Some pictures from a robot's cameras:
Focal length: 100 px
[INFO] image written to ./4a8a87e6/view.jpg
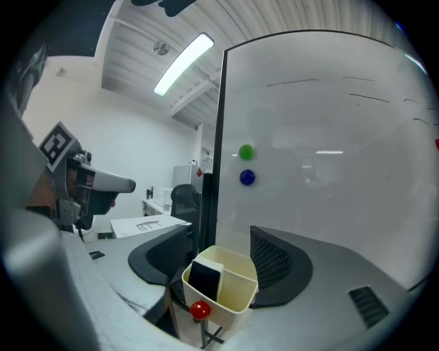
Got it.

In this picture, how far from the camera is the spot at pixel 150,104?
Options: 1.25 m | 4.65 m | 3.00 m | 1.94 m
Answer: 1.94 m
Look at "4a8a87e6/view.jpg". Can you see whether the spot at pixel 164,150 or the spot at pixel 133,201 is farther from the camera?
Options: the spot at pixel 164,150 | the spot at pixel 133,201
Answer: the spot at pixel 164,150
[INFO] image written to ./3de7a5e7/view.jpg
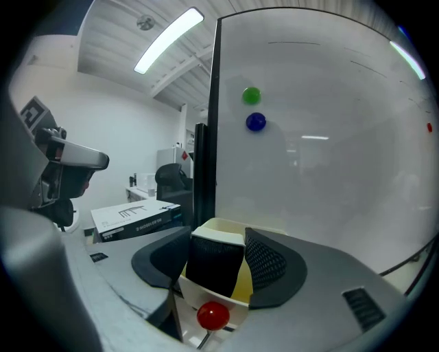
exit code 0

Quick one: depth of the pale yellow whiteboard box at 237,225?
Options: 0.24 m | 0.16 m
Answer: 0.16 m
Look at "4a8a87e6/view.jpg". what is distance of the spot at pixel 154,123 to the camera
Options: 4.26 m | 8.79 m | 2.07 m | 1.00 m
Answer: 2.07 m
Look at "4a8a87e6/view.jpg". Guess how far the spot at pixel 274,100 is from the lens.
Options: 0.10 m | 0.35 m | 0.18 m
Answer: 0.18 m
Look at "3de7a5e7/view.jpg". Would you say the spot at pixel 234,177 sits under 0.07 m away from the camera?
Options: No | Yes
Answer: No
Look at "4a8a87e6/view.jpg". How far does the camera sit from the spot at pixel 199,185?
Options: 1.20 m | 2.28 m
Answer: 2.28 m
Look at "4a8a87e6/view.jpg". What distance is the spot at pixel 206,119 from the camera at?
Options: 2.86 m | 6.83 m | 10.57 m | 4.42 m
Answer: 2.86 m
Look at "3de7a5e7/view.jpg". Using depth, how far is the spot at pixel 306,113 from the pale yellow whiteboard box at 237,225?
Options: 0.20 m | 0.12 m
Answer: 0.20 m
